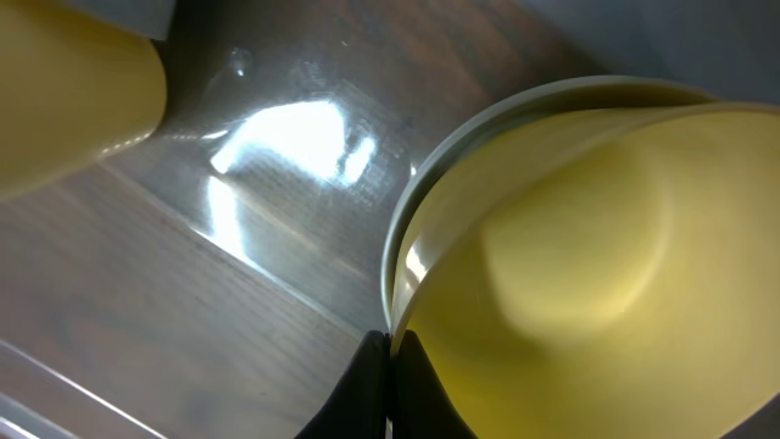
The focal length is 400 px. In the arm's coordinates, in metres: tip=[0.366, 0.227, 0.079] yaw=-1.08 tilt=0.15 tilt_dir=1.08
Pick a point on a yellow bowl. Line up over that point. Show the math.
Yellow bowl: at (585, 244)
Spot straight below the gripper: (403, 236)
Gap right in the picture ~ 0.073 m
Gap up in the picture ~ 0.005 m (measured in the arm's xy plane; from this camera angle, the point appears below the landing spot)
Picture right, in the arm's axes = (cos(yaw), sin(yaw)) = (cos(-1.08), sin(-1.08)) = (0.471, -0.882)
Picture up, in the arm's axes = (-sin(yaw), cos(yaw)) = (0.882, 0.471)
Move = gap right * picture right + gap up * picture up = 0.073 * (0.471, -0.882) + 0.005 * (0.882, 0.471) = (0.039, -0.062) m
Goal = tip + move = (0.366, 0.227) + (0.039, -0.062) = (0.405, 0.165) m
Distance to move = sqrt(0.039**2 + (-0.062)**2) = 0.073 m
Lined up before moving (within 0.02 m)? 0.073 >= 0.02, so no
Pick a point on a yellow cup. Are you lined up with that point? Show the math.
Yellow cup: at (73, 99)
Spot straight below the gripper: (403, 236)
Gap right in the picture ~ -0.095 m
Gap up in the picture ~ 0.060 m
Picture right, in the arm's axes = (cos(yaw), sin(yaw)) = (cos(-1.08), sin(-1.08)) = (0.471, -0.882)
Picture up, in the arm's axes = (-sin(yaw), cos(yaw)) = (0.882, 0.471)
Move = gap right * picture right + gap up * picture up = -0.095 * (0.471, -0.882) + 0.060 * (0.882, 0.471) = (0.008, 0.112) m
Goal = tip + move = (0.366, 0.227) + (0.008, 0.112) = (0.374, 0.339) m
Distance to move = sqrt(0.008**2 + 0.112**2) = 0.112 m
Lined up (within 0.02 m)? 0.112 >= 0.02, so no
